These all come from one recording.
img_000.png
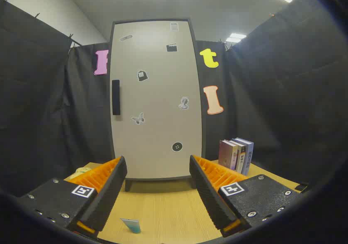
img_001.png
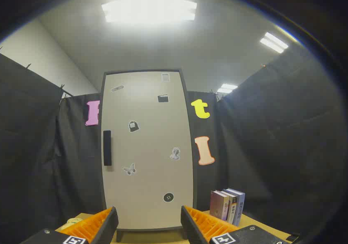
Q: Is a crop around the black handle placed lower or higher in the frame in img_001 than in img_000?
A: lower
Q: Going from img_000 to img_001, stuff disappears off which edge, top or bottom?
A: bottom
